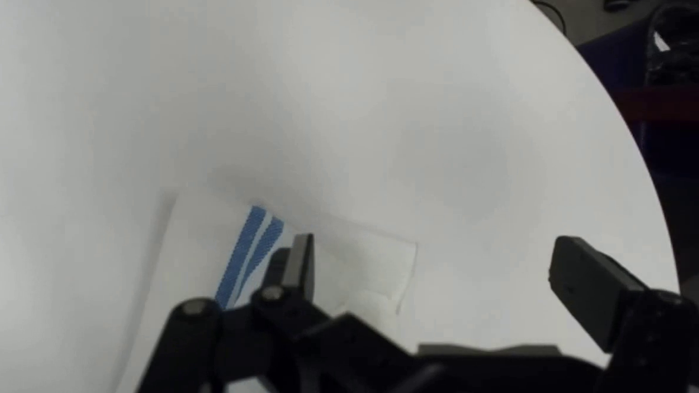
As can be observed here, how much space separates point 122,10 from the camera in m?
0.276

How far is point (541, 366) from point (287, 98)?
257mm

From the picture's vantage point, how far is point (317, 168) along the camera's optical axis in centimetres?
32.0

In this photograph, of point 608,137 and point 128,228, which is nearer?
point 128,228

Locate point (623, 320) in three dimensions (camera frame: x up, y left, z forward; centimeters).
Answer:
(-3.5, -7.7, 12.1)

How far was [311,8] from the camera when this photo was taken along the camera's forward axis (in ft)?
1.020

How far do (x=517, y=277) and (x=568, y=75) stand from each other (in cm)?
18.3

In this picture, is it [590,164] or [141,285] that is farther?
[590,164]

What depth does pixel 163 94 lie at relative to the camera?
286mm

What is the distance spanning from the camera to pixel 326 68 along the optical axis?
317 millimetres

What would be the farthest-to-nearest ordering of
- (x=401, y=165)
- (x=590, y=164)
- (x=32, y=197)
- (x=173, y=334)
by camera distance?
(x=590, y=164) → (x=401, y=165) → (x=32, y=197) → (x=173, y=334)

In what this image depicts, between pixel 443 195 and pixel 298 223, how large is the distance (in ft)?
0.399

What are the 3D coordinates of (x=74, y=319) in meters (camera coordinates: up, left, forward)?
(-0.079, 0.177, 0.280)

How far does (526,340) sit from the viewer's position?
0.389m

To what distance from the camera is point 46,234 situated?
0.272m

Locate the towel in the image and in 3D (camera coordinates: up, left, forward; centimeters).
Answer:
(195,236), at (-2.7, 10.6, 29.8)

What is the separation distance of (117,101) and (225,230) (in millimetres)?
107

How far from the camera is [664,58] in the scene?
96.9 cm
